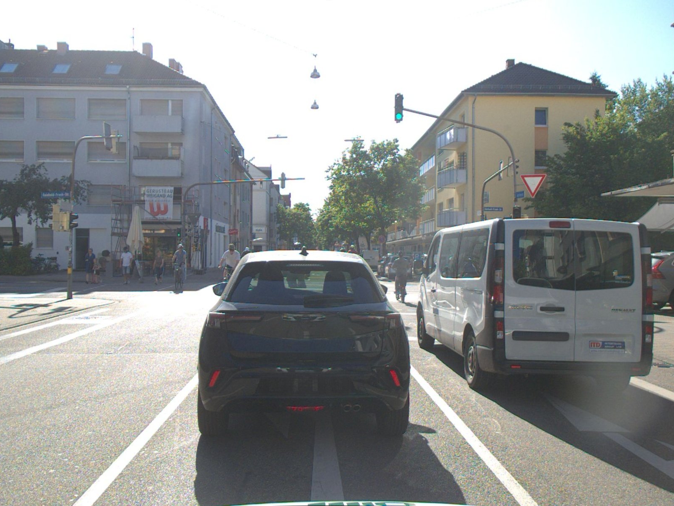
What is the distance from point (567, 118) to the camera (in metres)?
47.4

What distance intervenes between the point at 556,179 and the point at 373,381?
39.0 meters

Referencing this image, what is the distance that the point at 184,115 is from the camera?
46.4 metres

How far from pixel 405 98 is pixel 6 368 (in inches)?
618

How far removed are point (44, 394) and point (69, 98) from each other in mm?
43208

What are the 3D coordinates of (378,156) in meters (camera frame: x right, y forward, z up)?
(3.47, 56.60, 7.67)

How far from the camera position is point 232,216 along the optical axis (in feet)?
217

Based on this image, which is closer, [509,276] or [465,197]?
[509,276]

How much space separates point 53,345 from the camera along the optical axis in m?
11.3

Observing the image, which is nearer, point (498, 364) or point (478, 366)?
point (498, 364)

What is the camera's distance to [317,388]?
536cm

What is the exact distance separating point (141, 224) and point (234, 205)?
977 inches

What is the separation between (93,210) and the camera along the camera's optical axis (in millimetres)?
46200

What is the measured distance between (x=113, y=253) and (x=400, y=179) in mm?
21839

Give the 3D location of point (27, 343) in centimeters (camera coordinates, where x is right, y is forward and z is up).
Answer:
(-546, 1191, -151)

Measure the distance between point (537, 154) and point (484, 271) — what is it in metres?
45.2

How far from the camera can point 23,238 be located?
46.2 metres

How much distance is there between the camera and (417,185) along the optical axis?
57.9 m

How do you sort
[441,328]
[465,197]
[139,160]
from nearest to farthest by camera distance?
1. [441,328]
2. [139,160]
3. [465,197]

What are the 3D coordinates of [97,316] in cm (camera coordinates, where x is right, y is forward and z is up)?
(-599, 1693, -151)

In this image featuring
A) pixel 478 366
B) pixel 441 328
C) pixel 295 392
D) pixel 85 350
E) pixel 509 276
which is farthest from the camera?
pixel 85 350

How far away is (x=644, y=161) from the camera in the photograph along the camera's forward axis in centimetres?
3824

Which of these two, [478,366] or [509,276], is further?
[478,366]
